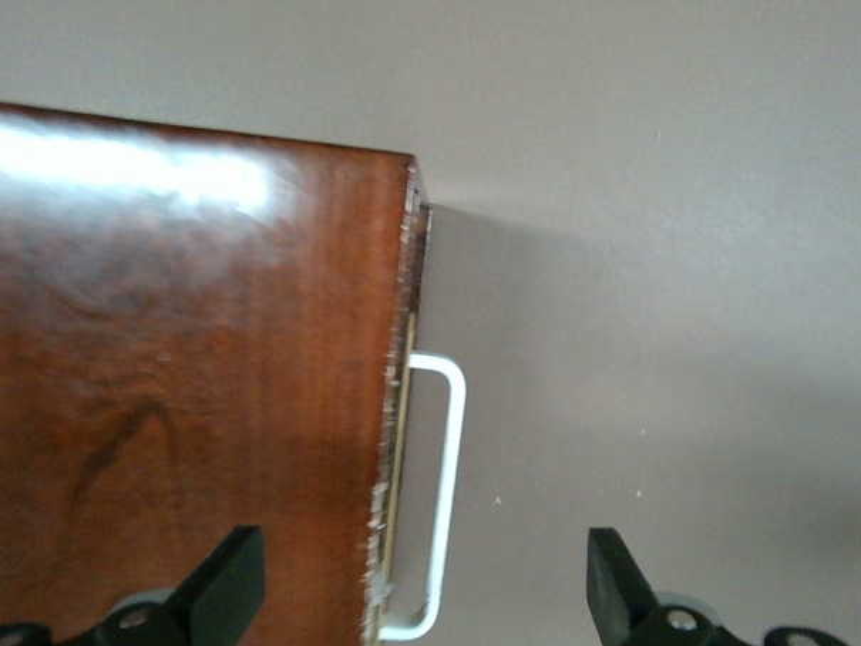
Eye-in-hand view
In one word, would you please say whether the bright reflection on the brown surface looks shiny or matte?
Shiny
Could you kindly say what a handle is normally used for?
Gripping and pulling something open
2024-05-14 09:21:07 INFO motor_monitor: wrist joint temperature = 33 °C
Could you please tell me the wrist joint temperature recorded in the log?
33 °C
Would the gripper still be short of the white handle seen at (444, 485) after advancing 660 millimetres in the direction it points?
No.
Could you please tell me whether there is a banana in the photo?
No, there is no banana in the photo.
